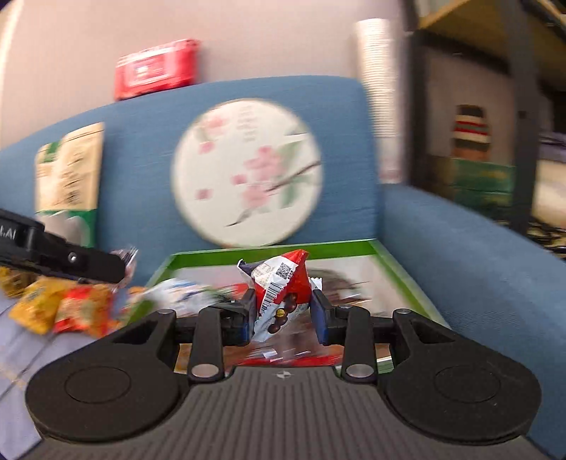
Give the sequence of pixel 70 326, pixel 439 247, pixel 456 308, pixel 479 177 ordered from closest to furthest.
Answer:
pixel 456 308
pixel 439 247
pixel 70 326
pixel 479 177

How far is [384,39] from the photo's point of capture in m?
0.339

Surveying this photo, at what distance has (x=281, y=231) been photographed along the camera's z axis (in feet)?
1.135

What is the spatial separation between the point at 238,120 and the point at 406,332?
1.061ft

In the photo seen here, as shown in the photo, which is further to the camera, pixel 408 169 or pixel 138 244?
pixel 408 169

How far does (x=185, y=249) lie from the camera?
37.0 centimetres

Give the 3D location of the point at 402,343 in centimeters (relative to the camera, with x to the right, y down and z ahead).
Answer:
(3.5, 3.3, 6.9)

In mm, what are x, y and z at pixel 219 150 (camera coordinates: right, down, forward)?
(-89, -108, 332)

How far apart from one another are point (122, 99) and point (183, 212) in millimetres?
276

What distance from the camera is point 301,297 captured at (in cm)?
13.2

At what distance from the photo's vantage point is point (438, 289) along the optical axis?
0.673 feet

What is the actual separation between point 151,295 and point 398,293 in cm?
26.6

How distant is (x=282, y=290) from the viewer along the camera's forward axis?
0.407 ft

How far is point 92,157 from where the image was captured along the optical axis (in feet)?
1.077

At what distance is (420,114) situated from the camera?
401mm

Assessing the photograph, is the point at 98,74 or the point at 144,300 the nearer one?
the point at 144,300

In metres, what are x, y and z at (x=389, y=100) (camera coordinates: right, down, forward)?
(0.169, -0.216, 0.374)

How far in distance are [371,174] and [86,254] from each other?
350mm

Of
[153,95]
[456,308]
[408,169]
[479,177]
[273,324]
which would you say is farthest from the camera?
[408,169]

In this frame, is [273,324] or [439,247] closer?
[273,324]

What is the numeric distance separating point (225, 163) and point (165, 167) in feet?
0.352

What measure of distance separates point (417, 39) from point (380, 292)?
0.461m

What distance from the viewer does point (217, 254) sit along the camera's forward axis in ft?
1.127
